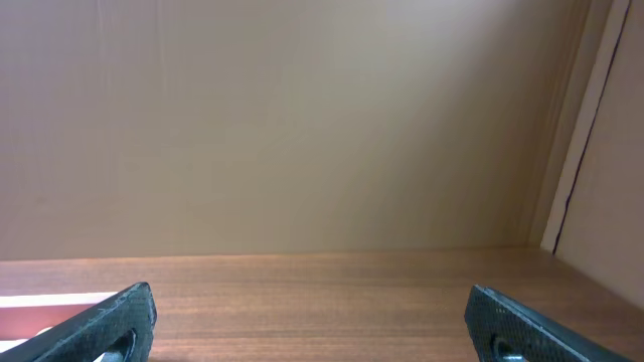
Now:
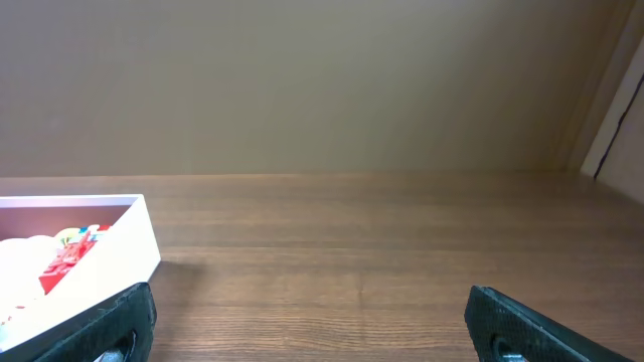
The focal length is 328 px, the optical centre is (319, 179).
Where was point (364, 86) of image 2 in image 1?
[340, 174]
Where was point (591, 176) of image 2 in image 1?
[550, 252]
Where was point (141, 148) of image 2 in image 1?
[126, 231]
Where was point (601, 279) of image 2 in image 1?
out of view
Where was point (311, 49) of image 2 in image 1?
[291, 143]
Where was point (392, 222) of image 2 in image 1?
[369, 306]
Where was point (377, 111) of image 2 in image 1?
[353, 195]
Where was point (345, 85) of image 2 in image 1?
[323, 173]
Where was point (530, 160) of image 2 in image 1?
[495, 237]
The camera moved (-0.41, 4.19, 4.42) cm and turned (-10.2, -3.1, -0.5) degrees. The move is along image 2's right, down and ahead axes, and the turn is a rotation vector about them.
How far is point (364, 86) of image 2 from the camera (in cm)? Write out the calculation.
In image 1: (340, 174)
Lens distortion: small
Corrected for the turn = (340, 174) rotated by (10.2, 3.1, 0.5) degrees = (359, 115)
Disparity in y = 115 − 86 = 29 px
Pixels from centre = 115 − 179 = -64 px
Depth = (focal length × move down − pixels from centre × move ahead) ÷ disparity = (328 × 4.19 − (-64) × 4.42) ÷ 29 = (1374.32 − (-282.88)) ÷ 29 = 1657.2 ÷ 29 = 57.1 cm
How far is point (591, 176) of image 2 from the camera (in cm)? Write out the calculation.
In image 1: (550, 252)
Lens distortion: small
Corrected for the turn = (550, 252) rotated by (10.2, 3.1, 0.5) degrees = (571, 196)
Disparity in x = 571 − 591 = -20 px
Pixels from centre = 571 − 319 = 252 px
Depth = (focal length × move right − pixels from centre × move ahead) ÷ disparity = (328 × (-0.41) − 252 × 4.42) ÷ (-20) = (-134.48 − 1113.84) ÷ (-20) = -1248.32 ÷ (-20) = 62.4 cm
